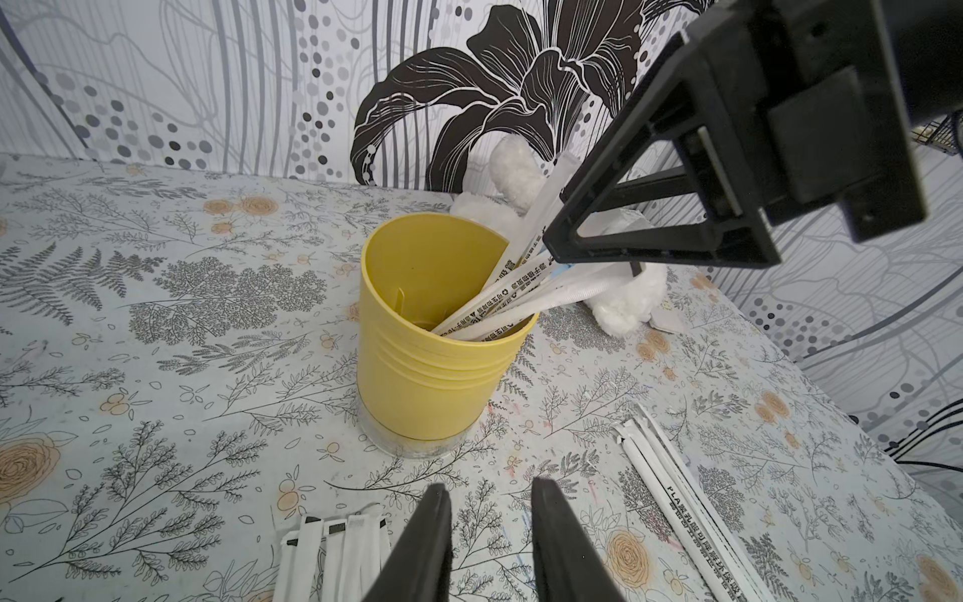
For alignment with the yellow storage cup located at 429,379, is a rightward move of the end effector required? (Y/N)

N

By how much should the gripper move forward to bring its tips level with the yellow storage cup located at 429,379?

Roughly 3.7 inches.

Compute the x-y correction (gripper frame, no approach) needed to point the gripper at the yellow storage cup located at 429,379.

Left by 1.3 inches, down by 1.5 inches.

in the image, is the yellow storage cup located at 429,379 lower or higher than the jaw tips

Higher.

